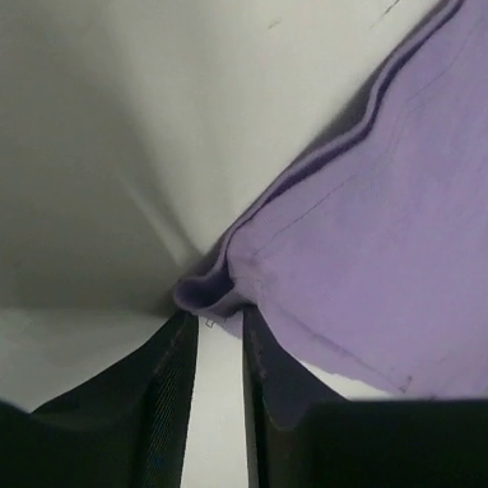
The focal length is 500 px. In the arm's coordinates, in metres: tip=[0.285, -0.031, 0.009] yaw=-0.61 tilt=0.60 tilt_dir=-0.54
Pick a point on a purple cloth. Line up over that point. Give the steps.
Purple cloth: pixel (413, 258)
Spot straight below the gripper: (216, 309)
Offset right in the image ≈ 0.100 m
Offset up in the image ≈ -0.040 m (as if seen from straight overhead; perspective puts the point's pixel above the landing spot)
Image right, in the arm's axes = (cos(yaw), sin(yaw)) = (cos(-0.61), sin(-0.61)) = (0.820, -0.573)
Image up, in the arm's axes = (-sin(yaw), cos(yaw)) = (0.573, 0.820)
Move = offset right * image right + offset up * image up = 0.100 * (0.820, -0.573) + (-0.040) * (0.573, 0.820) = (0.059, -0.090) m
Target = tip + move = (0.285, -0.031) + (0.059, -0.090) = (0.344, -0.121) m
Length of the move = sqrt(0.059^2 + (-0.090)^2) = 0.108 m
Lined up before the move (within 0.02 m)? 0.108 >= 0.02, so no
